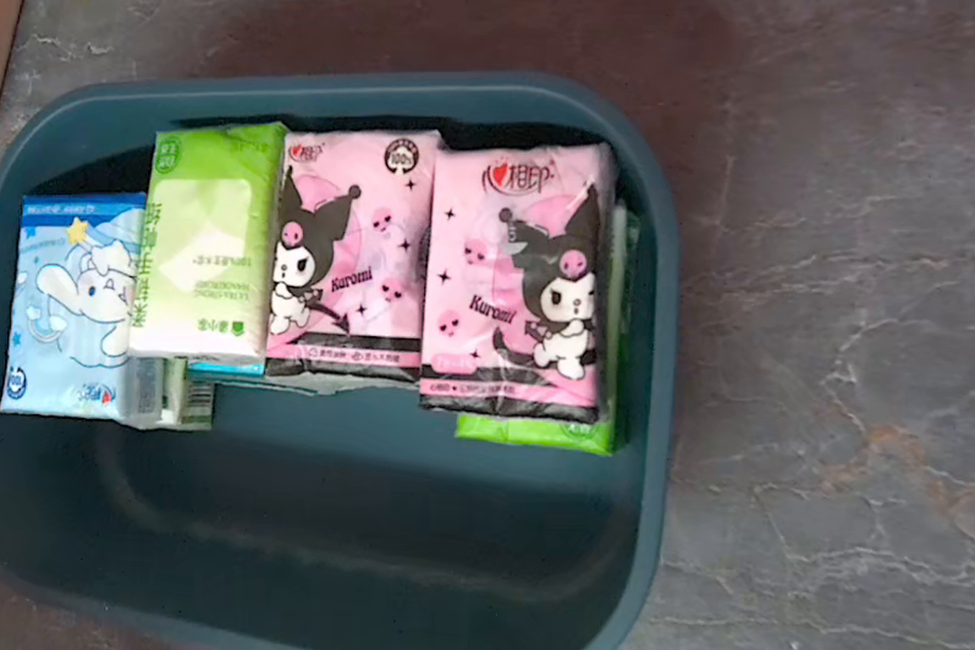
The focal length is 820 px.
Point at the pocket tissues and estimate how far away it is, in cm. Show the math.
Position in the image: (374, 254)
Endpoints: (276, 243), (427, 255)
Apparent size = sqrt((427 - 276)^2 + (255 - 243)^2) = 151 px
Actual size: about 4.9 cm
Depth = focal length * actual size / apparent size = 820 * 4.9 / 151 = 26.6 cm
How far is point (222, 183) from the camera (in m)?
0.27
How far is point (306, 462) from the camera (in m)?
0.31
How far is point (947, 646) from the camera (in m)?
0.24
